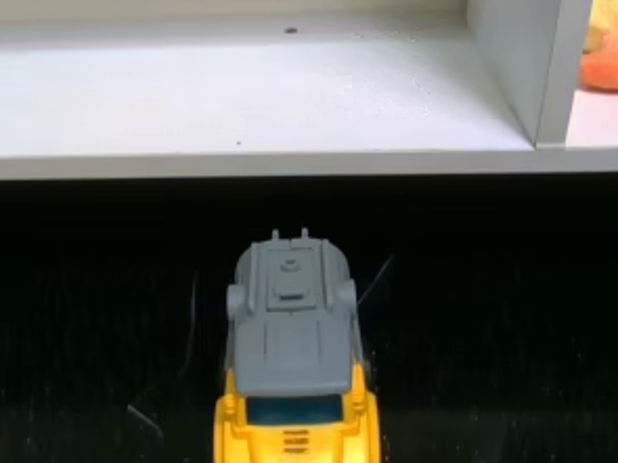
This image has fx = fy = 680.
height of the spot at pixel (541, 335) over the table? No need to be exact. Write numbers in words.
Zero inches.
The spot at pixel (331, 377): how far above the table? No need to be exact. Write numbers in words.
Three inches.
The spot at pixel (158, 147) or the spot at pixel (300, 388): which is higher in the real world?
The spot at pixel (158, 147).
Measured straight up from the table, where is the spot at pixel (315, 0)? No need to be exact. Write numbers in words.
Four inches.
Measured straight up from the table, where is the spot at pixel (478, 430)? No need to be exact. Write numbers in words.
Zero inches.
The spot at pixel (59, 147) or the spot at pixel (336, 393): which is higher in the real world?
The spot at pixel (59, 147).
